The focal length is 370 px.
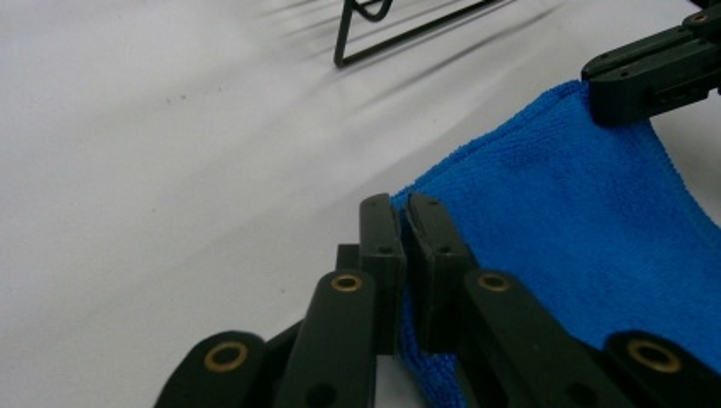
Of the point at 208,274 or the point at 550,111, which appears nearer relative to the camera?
the point at 208,274

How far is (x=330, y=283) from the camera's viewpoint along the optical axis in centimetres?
7.0

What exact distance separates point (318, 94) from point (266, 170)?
50 mm

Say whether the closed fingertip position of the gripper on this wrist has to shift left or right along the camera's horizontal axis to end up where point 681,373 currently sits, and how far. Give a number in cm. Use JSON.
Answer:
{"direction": "right", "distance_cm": 3.6}

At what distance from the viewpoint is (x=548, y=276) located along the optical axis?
14.0 centimetres

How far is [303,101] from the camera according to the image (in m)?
0.169

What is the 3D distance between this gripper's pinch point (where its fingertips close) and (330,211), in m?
0.038

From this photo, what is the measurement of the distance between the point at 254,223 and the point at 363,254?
69 mm

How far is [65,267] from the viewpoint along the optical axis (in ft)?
0.371

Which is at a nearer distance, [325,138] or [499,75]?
[325,138]

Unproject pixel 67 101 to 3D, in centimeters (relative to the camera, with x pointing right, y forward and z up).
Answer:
(-11.3, 14.0, 4.0)

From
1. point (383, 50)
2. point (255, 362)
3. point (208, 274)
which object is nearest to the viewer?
point (255, 362)

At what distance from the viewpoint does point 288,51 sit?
0.182 m

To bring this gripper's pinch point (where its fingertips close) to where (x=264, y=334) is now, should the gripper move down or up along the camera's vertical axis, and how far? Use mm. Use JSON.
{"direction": "down", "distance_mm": 34}

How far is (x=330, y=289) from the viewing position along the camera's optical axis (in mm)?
68

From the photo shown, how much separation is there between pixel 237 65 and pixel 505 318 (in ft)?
0.523

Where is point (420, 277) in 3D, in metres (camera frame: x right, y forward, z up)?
(0.013, 0.081, -0.016)

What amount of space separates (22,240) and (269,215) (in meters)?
0.075

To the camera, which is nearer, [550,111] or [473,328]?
[473,328]

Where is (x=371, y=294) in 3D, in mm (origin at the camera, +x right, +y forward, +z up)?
(2, 67, -16)

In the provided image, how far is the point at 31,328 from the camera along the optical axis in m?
0.104

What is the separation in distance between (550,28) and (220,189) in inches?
9.87

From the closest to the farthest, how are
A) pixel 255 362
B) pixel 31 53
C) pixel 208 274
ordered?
1. pixel 255 362
2. pixel 208 274
3. pixel 31 53

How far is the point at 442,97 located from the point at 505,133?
0.163 ft

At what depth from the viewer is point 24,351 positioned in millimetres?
101

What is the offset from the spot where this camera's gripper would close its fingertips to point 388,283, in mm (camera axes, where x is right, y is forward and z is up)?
(-4, -35, -9)

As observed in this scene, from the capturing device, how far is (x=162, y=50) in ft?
0.537
